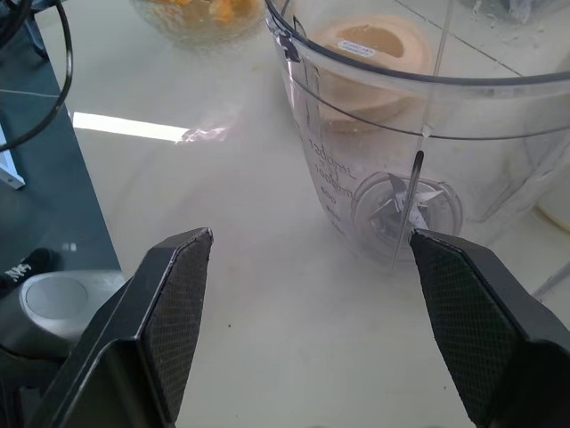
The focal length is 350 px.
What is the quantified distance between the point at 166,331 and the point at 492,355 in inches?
2.38

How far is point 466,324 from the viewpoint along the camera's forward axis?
0.07 meters

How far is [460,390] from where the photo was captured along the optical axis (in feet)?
0.24

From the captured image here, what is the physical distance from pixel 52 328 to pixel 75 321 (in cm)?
2.8

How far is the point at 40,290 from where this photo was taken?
0.35 meters

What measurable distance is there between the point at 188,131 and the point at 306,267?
0.19m

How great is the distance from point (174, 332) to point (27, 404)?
30.4 cm

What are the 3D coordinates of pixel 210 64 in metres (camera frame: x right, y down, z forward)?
(-0.079, -0.168, 0.391)

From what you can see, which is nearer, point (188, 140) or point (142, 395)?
point (142, 395)

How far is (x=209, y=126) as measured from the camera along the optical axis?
346 mm

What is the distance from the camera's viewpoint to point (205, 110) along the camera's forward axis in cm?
35.9

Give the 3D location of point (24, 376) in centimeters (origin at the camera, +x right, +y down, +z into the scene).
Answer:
(-22.4, 14.2, 30.0)

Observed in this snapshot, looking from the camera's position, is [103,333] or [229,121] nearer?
[103,333]

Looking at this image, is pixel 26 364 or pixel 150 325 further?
pixel 26 364

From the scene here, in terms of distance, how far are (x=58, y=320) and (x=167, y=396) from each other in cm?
35.6

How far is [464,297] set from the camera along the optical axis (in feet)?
0.23

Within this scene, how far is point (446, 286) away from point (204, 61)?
0.39m

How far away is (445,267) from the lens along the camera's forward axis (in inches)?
3.14

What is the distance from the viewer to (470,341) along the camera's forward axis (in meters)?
0.07

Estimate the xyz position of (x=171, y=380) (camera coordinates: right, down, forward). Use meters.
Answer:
(-0.021, 0.032, 0.066)

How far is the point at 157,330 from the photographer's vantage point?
6.1 cm
